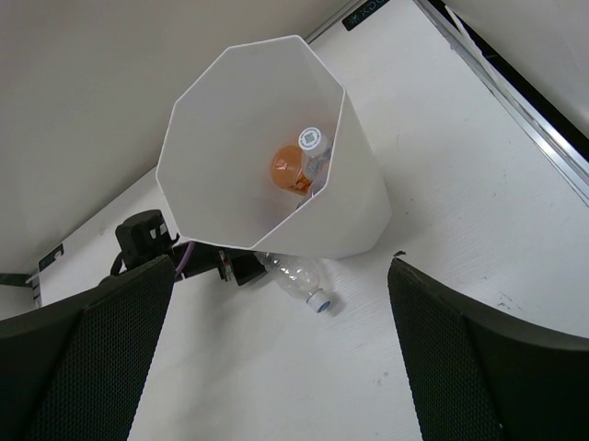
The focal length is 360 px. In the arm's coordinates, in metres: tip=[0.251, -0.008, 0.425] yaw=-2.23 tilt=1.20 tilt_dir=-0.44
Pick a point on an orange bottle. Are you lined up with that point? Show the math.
Orange bottle: at (287, 175)
Where the gripper would land, going straight down: (431, 307)
Offset right in the image ≈ -0.162 m
Offset up in the image ≈ 0.180 m
Image right, in the arm's axes = (cos(yaw), sin(yaw)) = (cos(-2.23), sin(-2.23)) = (-0.612, -0.790)
Image up, in the arm's axes = (-sin(yaw), cos(yaw)) = (0.790, -0.612)
Move = offset right × image right + offset up × image up = -0.162 × (-0.612, -0.790) + 0.180 × (0.790, -0.612) = (0.241, 0.018) m
New position = tip + move = (0.251, -0.008) + (0.241, 0.018) = (0.492, 0.010) m
Distance to move = √(0.241² + 0.018²) = 0.242 m
Lined up (within 0.02 m)? 0.242 ≥ 0.02, so no
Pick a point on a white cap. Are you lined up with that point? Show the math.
White cap: at (314, 142)
Where the gripper would land, going straight down: (431, 307)
Offset right in the image ≈ -0.084 m
Offset up in the image ≈ 0.177 m
Image right, in the arm's axes = (cos(yaw), sin(yaw)) = (cos(-2.23), sin(-2.23)) = (-0.612, -0.790)
Image up, in the arm's axes = (-sin(yaw), cos(yaw)) = (0.790, -0.612)
Move = offset right × image right + offset up × image up = -0.084 × (-0.612, -0.790) + 0.177 × (0.790, -0.612) = (0.191, -0.042) m
New position = tip + move = (0.251, -0.008) + (0.191, -0.042) = (0.442, -0.050) m
Distance to move = √(0.191² + (-0.042)²) = 0.196 m
Lined up (within 0.02 m)? 0.196 ≥ 0.02, so no
